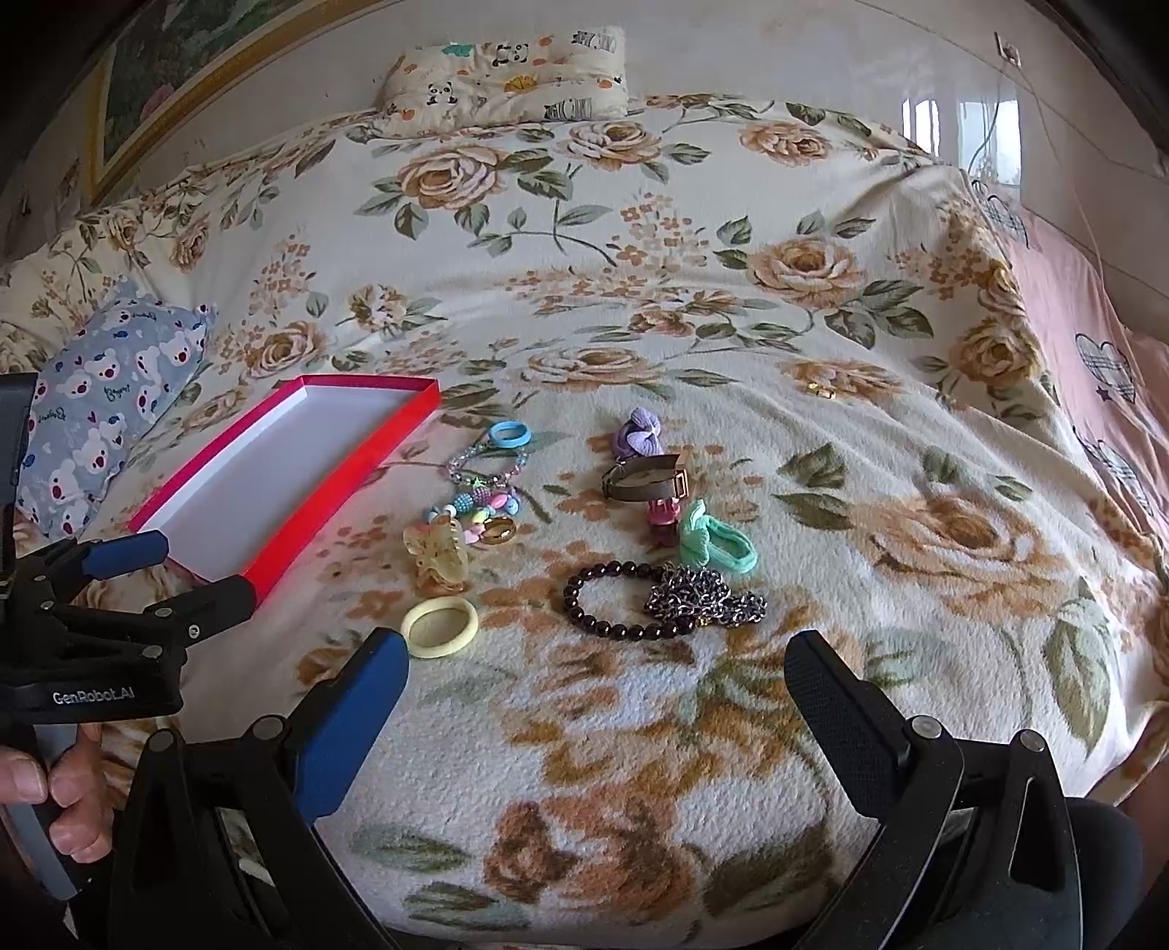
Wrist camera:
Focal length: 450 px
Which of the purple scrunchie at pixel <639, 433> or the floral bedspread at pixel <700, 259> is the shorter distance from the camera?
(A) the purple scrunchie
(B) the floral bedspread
(A) the purple scrunchie
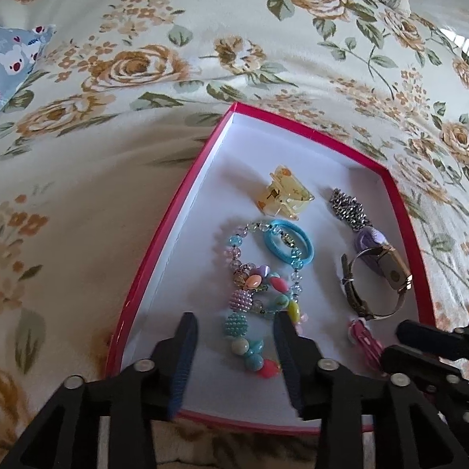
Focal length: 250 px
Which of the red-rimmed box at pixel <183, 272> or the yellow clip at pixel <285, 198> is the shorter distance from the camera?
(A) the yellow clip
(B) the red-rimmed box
(B) the red-rimmed box
